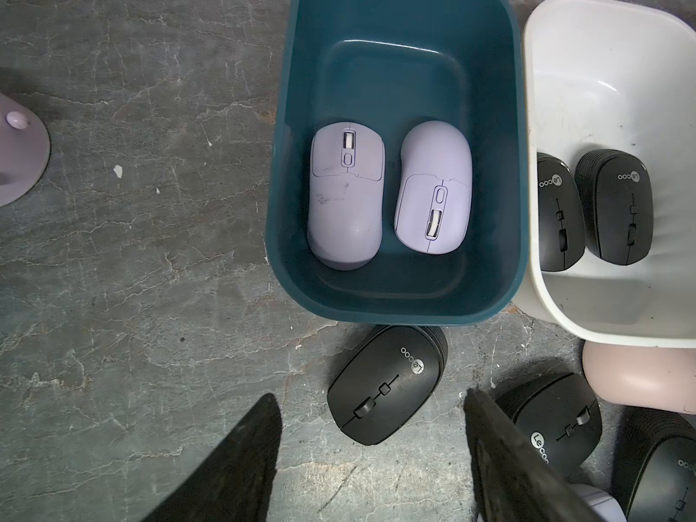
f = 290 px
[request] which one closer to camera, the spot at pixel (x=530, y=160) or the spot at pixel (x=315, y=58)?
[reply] The spot at pixel (x=530, y=160)
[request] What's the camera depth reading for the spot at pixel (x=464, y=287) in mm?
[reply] 227 mm
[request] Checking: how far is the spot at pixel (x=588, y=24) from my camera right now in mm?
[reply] 218 mm
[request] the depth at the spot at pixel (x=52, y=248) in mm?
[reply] 240 mm
